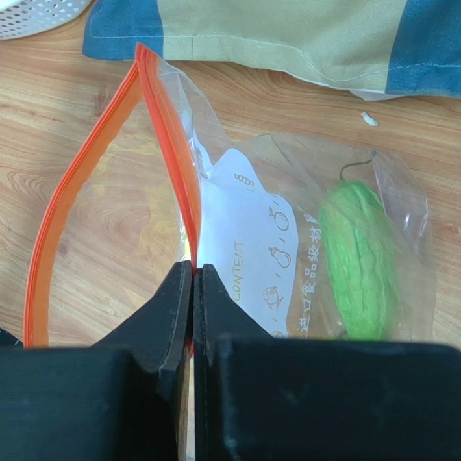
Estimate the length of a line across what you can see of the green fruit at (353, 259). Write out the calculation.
Real size ≈ 5.2 cm
Opposite edges: (327, 264), (395, 253)
Apparent size = √((395 − 327)² + (264 − 253)²) = 69 px
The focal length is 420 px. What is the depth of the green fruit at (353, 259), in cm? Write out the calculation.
Depth = focal length × real size ÷ apparent size = 420 × 5.2 ÷ 69 = 31.7 cm
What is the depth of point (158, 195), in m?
0.423
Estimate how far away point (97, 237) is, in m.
0.448
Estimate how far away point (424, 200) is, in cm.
31.9
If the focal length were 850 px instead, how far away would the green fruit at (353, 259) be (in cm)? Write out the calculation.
Depth = focal length × real size ÷ apparent size = 850 × 5.2 ÷ 69 = 64.1 cm
